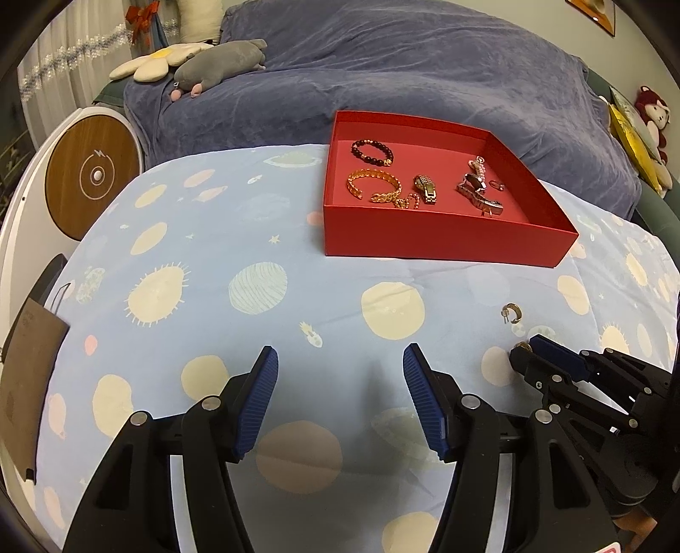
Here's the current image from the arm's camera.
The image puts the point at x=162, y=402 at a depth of 13.6 cm.
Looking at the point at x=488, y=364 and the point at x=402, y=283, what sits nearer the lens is the point at x=488, y=364.
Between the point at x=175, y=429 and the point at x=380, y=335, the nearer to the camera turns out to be the point at x=175, y=429.
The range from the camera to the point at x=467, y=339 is 16.8 cm.
